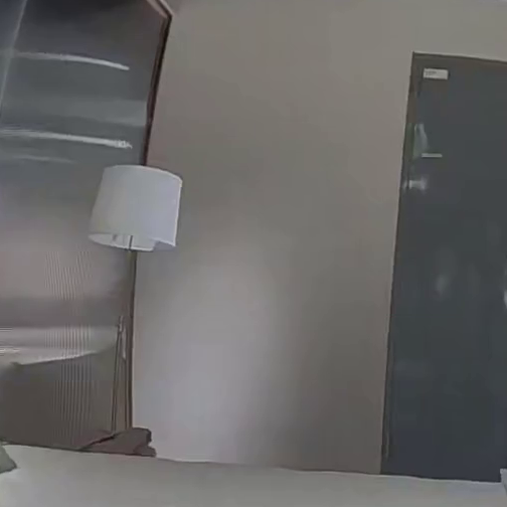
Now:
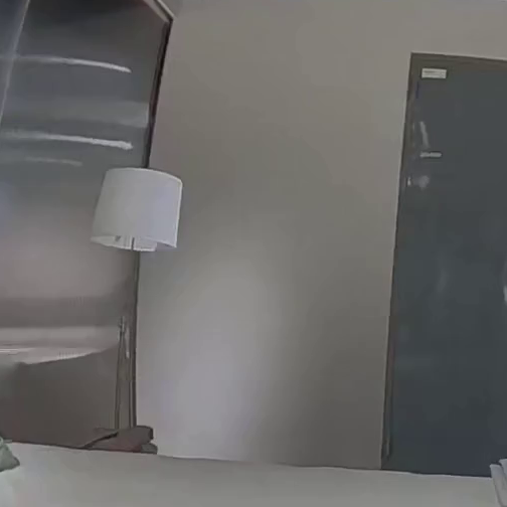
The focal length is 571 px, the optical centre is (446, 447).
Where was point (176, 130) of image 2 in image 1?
[174, 128]
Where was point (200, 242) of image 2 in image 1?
[199, 243]
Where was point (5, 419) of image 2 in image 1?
[1, 421]
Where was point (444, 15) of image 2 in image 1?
[445, 16]
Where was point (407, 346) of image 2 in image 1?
[407, 349]
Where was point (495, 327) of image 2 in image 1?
[495, 330]
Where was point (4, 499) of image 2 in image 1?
[1, 503]
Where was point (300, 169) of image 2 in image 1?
[299, 169]
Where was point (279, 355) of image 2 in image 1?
[277, 357]
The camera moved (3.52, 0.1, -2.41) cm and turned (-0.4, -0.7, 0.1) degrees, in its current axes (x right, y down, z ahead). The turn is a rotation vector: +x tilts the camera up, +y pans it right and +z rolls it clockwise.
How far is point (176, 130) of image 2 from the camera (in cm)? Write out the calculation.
Match in image 1: (174, 128)
Lens distortion: too large to triangulate
Depth: about 253.8 cm
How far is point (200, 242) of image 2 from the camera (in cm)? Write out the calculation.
Match in image 1: (199, 243)
Lens distortion: too large to triangulate
Depth: about 266.0 cm
